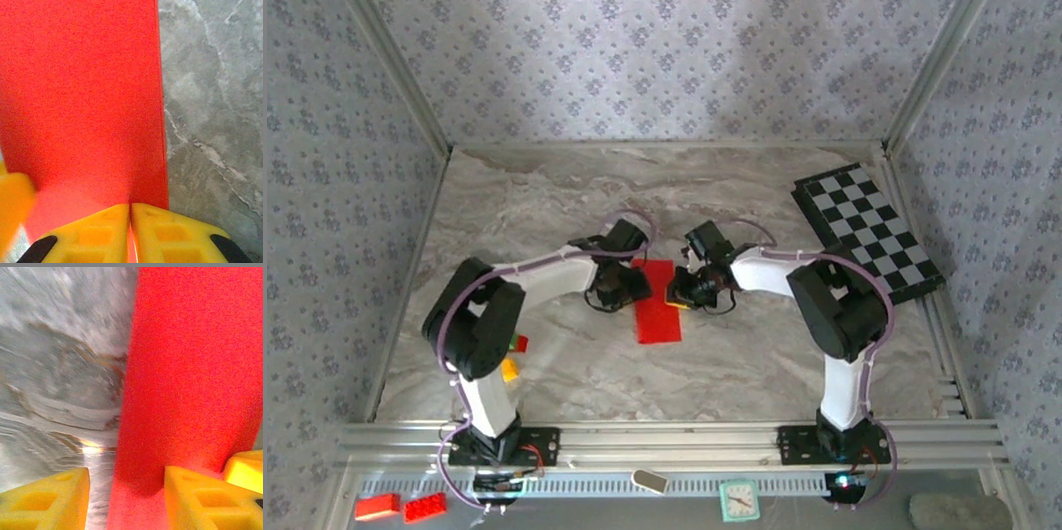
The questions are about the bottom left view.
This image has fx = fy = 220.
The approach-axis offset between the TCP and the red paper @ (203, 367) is 29 millimetres.
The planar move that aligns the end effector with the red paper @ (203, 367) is 36 millimetres right and 40 millimetres up.
